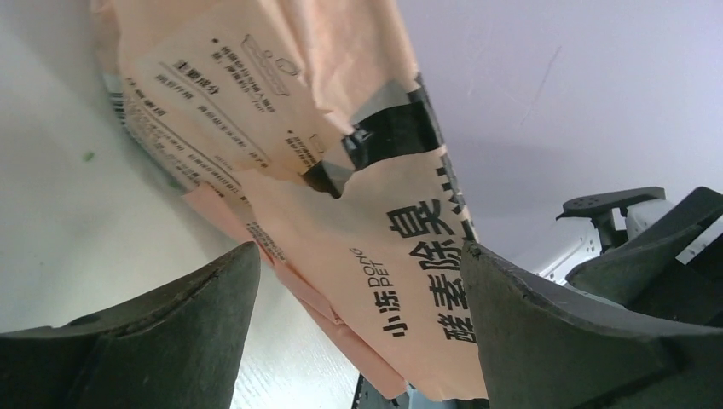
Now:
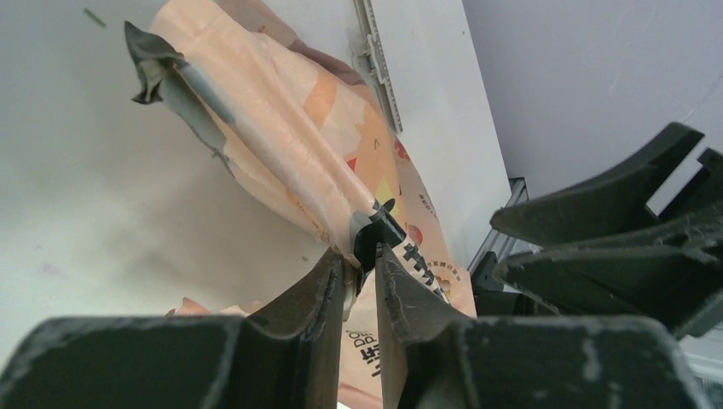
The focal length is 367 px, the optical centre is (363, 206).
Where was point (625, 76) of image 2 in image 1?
[479, 85]
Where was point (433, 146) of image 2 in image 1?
hidden
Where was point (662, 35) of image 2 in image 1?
[501, 50]
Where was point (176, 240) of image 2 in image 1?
[42, 283]
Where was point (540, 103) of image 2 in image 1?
hidden
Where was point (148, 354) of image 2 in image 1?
on the gripper
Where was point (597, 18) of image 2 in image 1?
[451, 35]
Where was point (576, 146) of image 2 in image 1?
[448, 150]
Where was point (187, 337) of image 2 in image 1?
on the gripper
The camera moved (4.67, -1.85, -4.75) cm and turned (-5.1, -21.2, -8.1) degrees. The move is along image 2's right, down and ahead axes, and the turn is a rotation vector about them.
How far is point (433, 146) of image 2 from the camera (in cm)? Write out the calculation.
Same point in image 1: hidden, so can't triangulate
Estimated depth ≈ 44.5 cm
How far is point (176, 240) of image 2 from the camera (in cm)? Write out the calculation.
Same point in image 1: (42, 283)
Lens distortion: small
Without the rotation = (42, 283) rotated by (5.1, 21.2, 8.1) degrees = (227, 209)
Shift in x = 227 − 176 = 51 px
Pixels from centre = 227 − 363 = -136 px
Depth = (focal length × move right − pixels from centre × move ahead) / shift = (367 × 4.67 − (-136) × (-4.75)) / 51 = (1713.89 − 646) / 51 = 1067.89 / 51 = 20.9 cm
